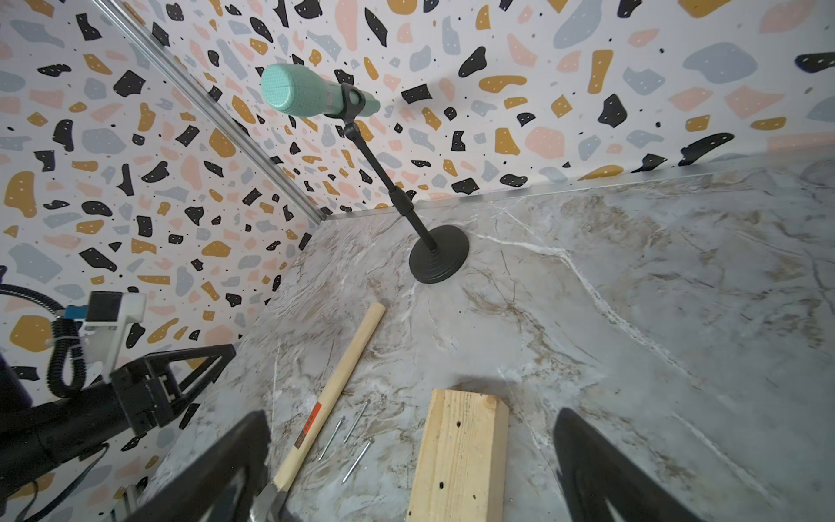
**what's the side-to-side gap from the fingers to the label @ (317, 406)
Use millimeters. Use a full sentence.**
The side offset from the fingertips to the label @ (317, 406) works out to 146 millimeters to the left.

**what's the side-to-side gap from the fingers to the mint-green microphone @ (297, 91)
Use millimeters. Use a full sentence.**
The side offset from the fingertips to the mint-green microphone @ (297, 91) works out to 110 millimeters to the left.

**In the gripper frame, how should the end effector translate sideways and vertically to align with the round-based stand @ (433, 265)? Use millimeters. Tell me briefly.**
It's 34 millimeters to the right and 144 millimeters down.

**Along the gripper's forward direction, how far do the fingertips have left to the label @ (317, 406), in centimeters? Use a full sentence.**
Along where the gripper points, the separation between its tips and the label @ (317, 406) is 24.4 centimeters.

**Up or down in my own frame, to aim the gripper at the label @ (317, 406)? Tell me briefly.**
It's down in the gripper's frame.

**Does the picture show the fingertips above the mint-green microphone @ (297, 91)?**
No.

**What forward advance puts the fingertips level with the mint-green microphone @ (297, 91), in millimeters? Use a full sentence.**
The fingertips would draw even with the mint-green microphone @ (297, 91) after a forward move of 249 millimeters.

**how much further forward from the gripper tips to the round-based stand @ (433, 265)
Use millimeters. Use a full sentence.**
In the pointing direction, the distance still to close between the jaws and the round-based stand @ (433, 265) is 381 millimeters.

